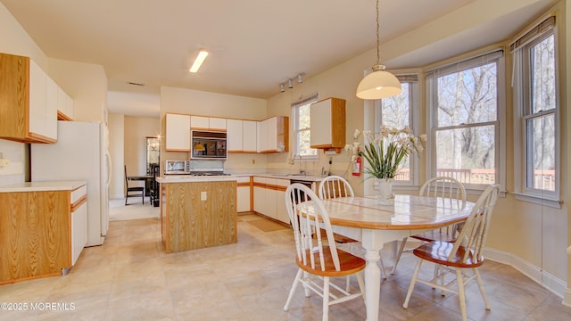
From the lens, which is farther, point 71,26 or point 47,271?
point 71,26

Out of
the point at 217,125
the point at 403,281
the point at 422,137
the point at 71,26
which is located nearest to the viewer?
the point at 422,137

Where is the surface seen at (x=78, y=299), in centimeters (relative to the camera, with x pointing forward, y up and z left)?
(222, -110, 164)

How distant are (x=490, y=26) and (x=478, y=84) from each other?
729mm

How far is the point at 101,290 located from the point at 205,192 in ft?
4.79

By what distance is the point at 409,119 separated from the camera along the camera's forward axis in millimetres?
3816

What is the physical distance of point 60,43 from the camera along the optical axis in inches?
139

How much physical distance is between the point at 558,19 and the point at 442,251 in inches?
85.0

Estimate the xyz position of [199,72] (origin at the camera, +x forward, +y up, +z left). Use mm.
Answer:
(4684, 1470, 1440)

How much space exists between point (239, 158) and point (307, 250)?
4202 mm

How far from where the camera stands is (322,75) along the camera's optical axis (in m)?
4.70

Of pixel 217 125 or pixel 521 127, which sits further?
pixel 217 125

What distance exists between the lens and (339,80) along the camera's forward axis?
4316 mm

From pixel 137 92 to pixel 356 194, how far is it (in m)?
4.92

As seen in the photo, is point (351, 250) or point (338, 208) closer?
point (338, 208)

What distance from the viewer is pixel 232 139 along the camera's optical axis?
19.1 feet

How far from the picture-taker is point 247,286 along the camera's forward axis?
2449 millimetres

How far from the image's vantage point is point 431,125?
3.63 m

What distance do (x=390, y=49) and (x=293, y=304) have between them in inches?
123

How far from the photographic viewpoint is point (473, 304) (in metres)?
2.13

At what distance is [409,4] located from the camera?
8.80ft

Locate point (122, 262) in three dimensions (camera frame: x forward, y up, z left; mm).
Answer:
(3023, -1103, 1758)

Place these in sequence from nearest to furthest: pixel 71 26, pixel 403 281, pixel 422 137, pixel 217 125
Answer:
pixel 422 137, pixel 403 281, pixel 71 26, pixel 217 125
